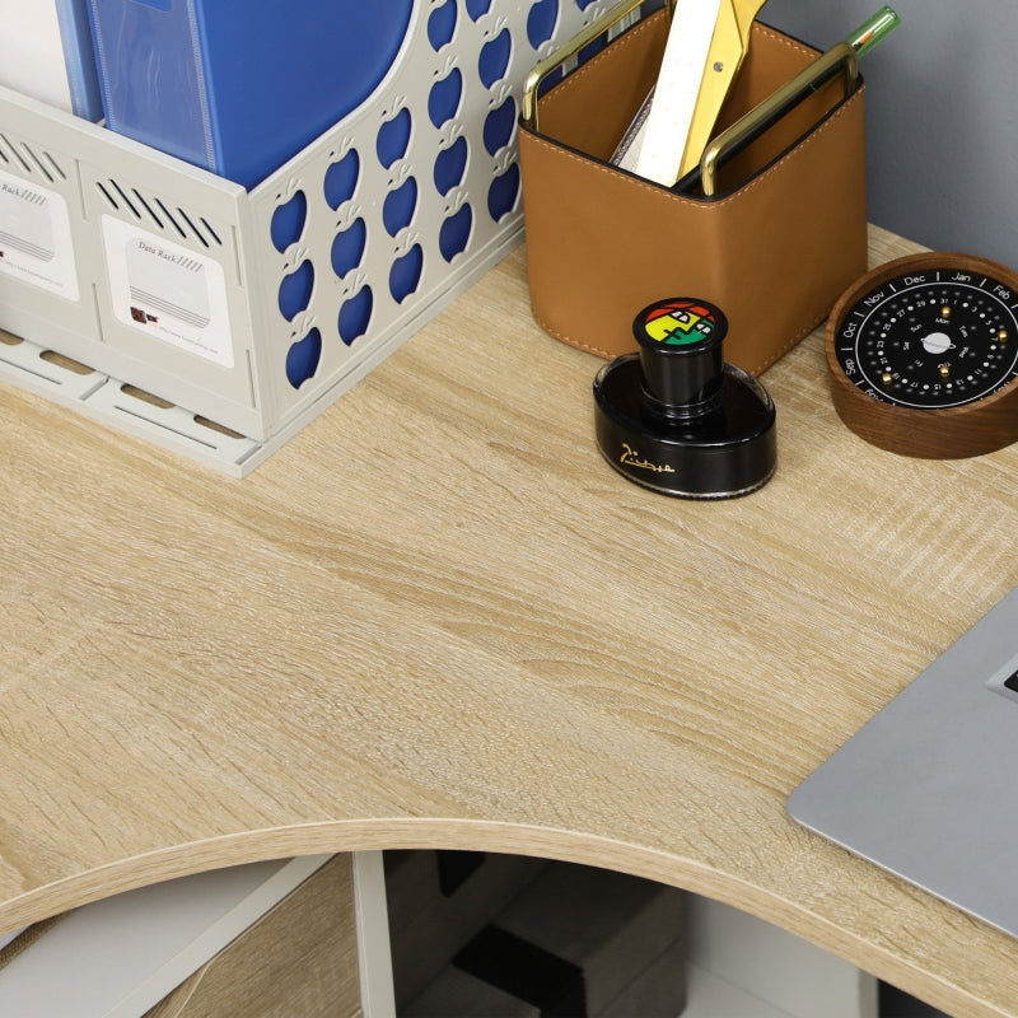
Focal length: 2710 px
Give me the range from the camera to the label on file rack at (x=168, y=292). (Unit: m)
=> 1.053
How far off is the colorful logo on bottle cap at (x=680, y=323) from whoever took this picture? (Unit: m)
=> 1.028
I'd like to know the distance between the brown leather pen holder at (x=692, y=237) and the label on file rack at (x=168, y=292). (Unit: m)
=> 0.204
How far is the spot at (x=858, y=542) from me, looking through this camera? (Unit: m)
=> 1.033
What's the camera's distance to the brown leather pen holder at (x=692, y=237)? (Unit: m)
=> 1.038
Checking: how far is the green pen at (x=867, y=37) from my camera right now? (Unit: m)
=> 1.077
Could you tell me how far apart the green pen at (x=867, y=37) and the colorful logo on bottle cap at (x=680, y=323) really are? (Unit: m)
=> 0.148
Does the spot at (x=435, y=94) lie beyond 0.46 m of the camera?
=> Yes.
